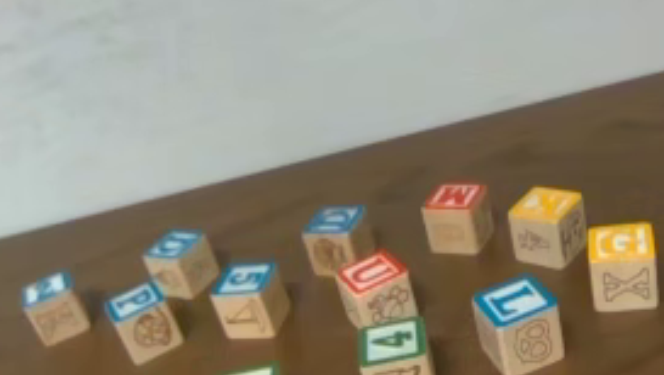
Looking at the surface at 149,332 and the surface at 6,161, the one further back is the surface at 6,161.
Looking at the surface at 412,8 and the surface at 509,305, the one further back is the surface at 412,8.
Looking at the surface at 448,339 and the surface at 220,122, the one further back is the surface at 220,122.
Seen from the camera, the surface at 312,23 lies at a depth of 58.5 centimeters.
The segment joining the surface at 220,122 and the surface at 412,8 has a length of 16.7 centimeters.
